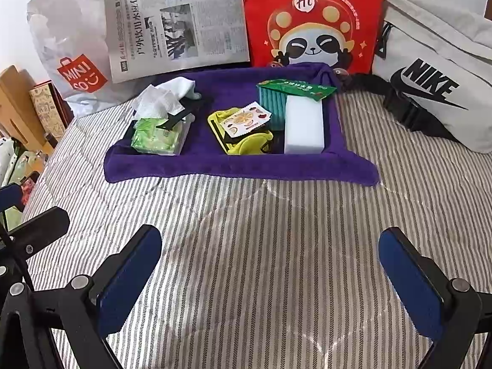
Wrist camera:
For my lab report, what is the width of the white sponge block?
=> Approx. 5.1 centimeters.
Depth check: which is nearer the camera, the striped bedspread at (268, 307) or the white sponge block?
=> The striped bedspread.
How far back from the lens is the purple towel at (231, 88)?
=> Approx. 46.8 centimeters.
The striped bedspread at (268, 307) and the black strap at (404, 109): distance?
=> Approx. 34.8 centimeters.
